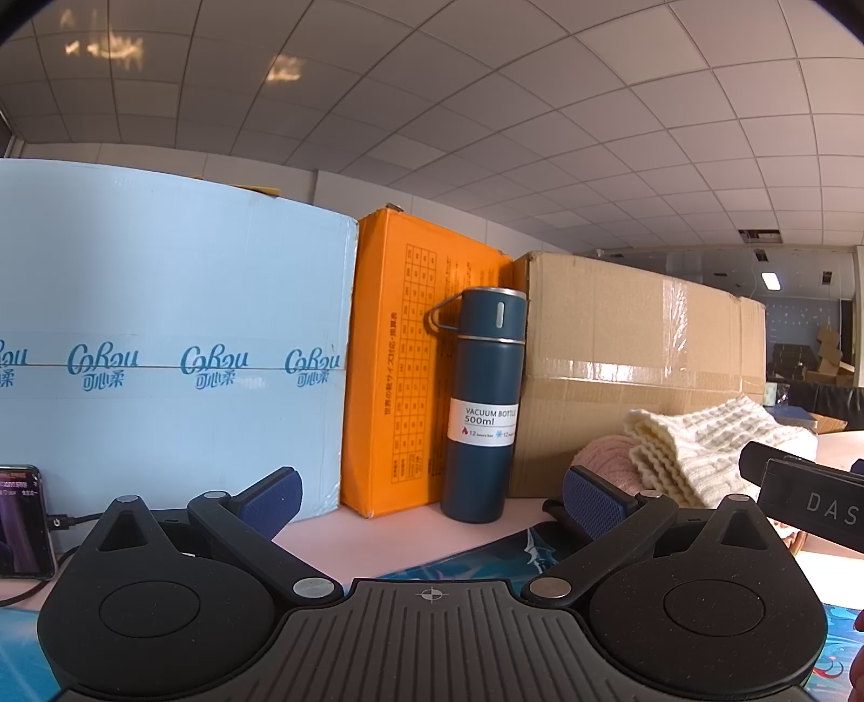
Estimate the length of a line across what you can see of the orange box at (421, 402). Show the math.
Actual size ≈ 27.3 cm
Edges: (412, 507), (437, 225)
Size in the image = √((437 - 412)² + (507 - 225)²) = 283 px
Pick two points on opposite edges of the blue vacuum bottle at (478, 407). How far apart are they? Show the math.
Actual size ≈ 21.2 cm
Edges: (478, 287), (478, 522)
Size in the image = 522 - 287 = 235 px
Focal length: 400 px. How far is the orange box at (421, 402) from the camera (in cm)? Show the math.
Distance = focal length · actual size / size in the image = 400 · 27.3 / 283 = 38.6 cm
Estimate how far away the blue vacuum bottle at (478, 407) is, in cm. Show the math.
Distance = focal length · actual size / size in the image = 400 · 21.2 / 235 = 36.1 cm
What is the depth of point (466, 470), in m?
0.35
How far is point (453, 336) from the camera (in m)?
0.40
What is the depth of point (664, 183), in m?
2.94
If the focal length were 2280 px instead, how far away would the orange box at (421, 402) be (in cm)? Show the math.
Distance = focal length · actual size / size in the image = 2280 · 27.3 / 283 = 219.9 cm
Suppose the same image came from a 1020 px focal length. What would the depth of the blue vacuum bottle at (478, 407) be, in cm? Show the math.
Distance = focal length · actual size / size in the image = 1020 · 21.2 / 235 = 92.0 cm
